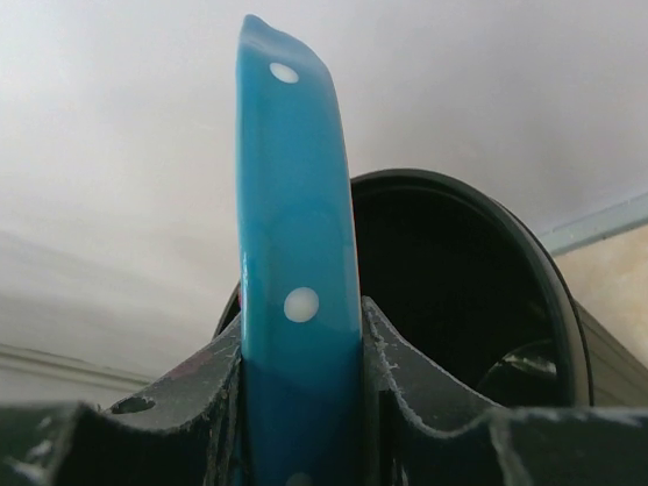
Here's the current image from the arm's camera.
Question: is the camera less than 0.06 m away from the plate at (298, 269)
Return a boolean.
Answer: false

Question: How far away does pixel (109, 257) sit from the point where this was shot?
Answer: 0.579 m

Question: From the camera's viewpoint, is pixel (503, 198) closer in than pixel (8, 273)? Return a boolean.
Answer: true

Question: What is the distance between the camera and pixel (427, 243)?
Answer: 0.322 m

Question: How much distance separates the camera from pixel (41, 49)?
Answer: 0.340 m

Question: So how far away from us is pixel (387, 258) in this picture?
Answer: 0.336 m

